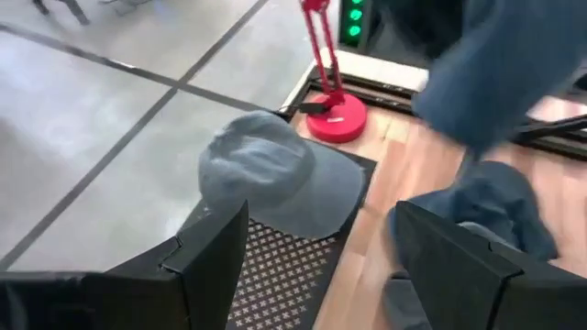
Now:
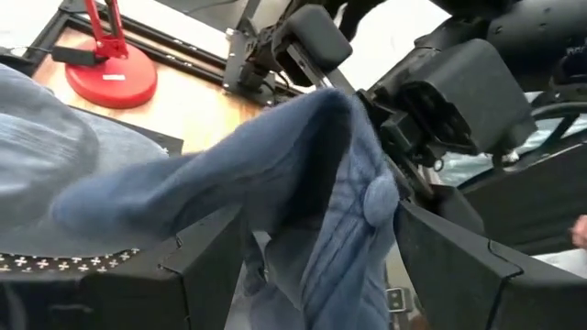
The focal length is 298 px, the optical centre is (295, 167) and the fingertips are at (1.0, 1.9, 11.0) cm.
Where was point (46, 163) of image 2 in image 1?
[285, 169]
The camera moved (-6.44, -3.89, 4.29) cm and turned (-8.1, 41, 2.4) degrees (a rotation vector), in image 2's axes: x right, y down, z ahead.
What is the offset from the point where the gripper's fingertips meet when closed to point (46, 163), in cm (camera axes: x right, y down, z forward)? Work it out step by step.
In image 1: (285, 169)
Lens distortion: small
Corrected for the turn = (285, 169) rotated by (8.1, -41, -2.4) degrees = (15, 124)
Shift in y = 124 - 163 = -39 px
Pixels from centre = 124 - 167 = -43 px
Depth = (focal length * move down - pixels from centre * move ahead) / shift = (298 * (-3.89) - (-43) * 4.29) / (-39) = (-1159.22 - (-184.47)) / (-39) = -974.75 / (-39) = 25.0 cm
Right of the camera ≈ -21.2 cm
Down from the camera ≈ -0.3 cm
From the fingertips = (right, down, depth) - fingertips = (-21.2, -0.3, 25.0) - (1.0, 1.9, 11.0) = (-22.2, -2.2, 14.0) cm
Would closing now pinch that exact spot? no
